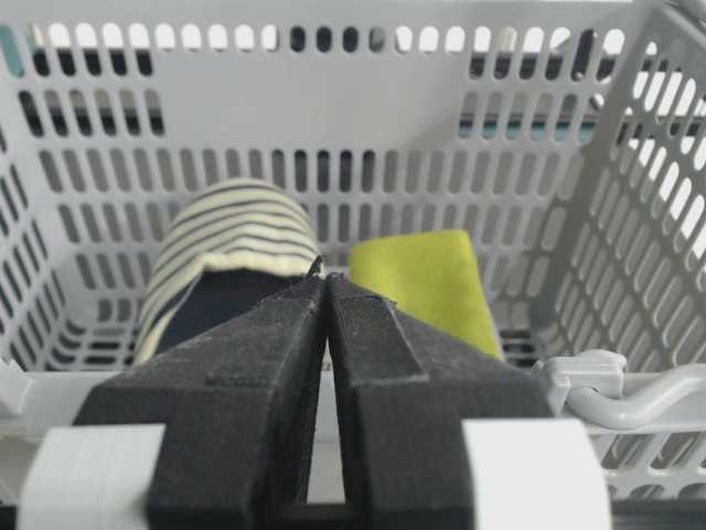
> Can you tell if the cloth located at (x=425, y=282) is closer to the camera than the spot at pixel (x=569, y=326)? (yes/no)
yes
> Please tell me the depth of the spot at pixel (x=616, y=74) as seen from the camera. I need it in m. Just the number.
0.424
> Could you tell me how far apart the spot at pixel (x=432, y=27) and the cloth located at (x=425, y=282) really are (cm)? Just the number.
14.9
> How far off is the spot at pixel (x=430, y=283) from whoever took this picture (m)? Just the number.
0.429
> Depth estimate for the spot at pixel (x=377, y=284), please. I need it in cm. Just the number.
43.4
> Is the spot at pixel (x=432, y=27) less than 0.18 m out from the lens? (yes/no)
no
